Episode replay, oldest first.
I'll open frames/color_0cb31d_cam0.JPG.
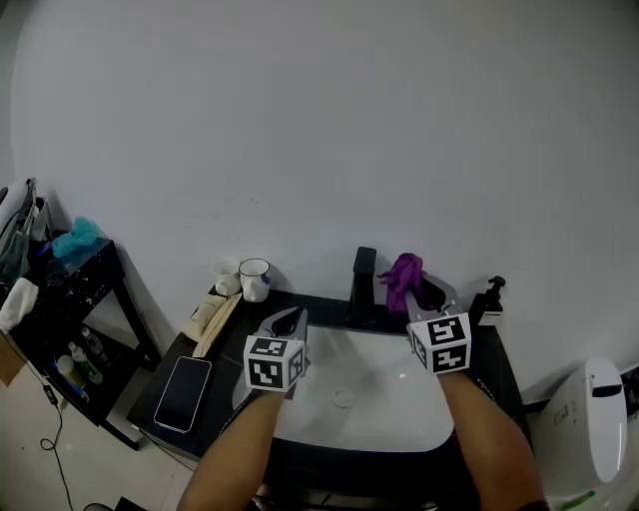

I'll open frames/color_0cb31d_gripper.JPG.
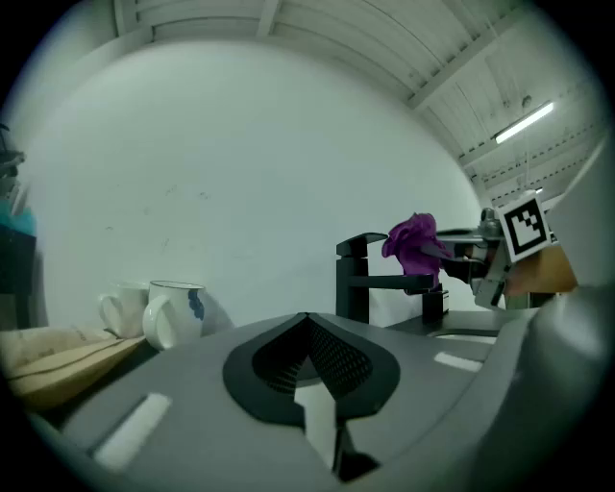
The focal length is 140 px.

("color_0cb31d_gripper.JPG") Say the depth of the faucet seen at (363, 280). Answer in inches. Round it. 7 inches.
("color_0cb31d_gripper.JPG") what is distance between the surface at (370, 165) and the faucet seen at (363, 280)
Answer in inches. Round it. 15 inches.
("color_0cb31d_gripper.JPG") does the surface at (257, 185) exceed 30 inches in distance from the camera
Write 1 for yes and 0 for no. 0
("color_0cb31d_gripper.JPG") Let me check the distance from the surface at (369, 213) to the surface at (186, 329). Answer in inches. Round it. 16 inches.
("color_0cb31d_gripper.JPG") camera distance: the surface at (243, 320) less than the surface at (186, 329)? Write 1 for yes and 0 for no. 0
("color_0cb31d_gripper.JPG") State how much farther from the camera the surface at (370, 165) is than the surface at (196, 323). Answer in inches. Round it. 10 inches.
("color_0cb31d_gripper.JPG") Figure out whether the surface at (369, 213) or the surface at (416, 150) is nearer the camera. The surface at (369, 213).
